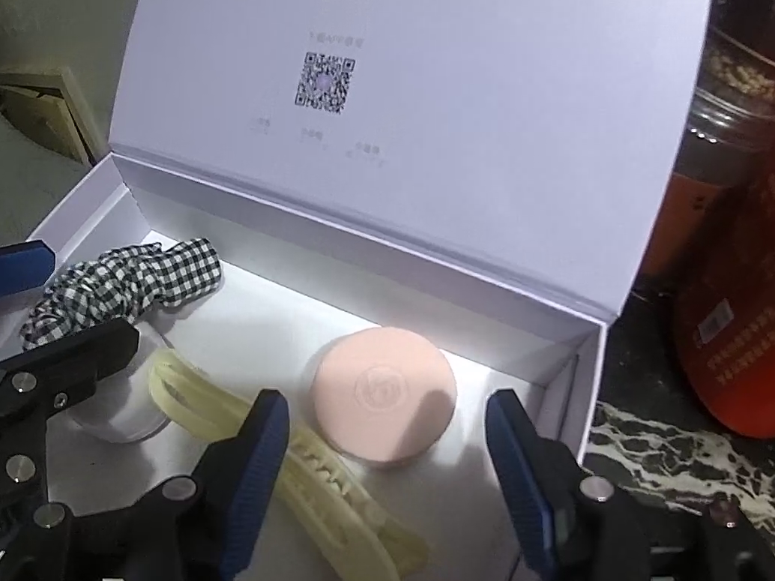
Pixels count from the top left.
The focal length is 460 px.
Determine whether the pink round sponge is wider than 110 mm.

No

